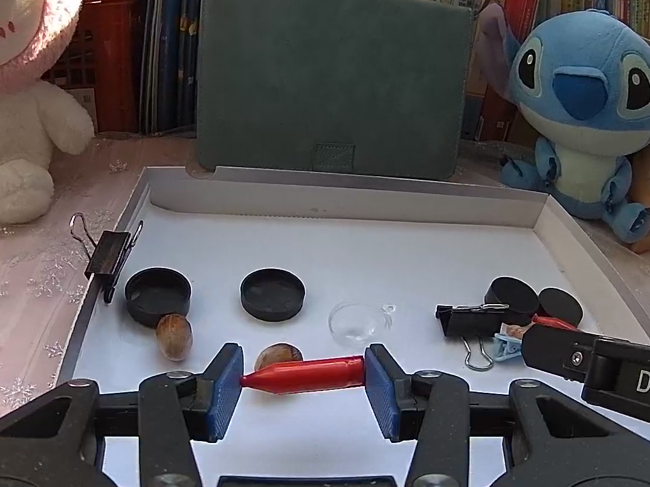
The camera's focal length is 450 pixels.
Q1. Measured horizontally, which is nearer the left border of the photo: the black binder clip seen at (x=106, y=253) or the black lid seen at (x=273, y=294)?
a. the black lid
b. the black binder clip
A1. b.

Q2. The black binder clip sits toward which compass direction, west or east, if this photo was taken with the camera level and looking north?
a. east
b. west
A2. b.

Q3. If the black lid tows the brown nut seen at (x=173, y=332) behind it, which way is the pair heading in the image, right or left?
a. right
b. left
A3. a.

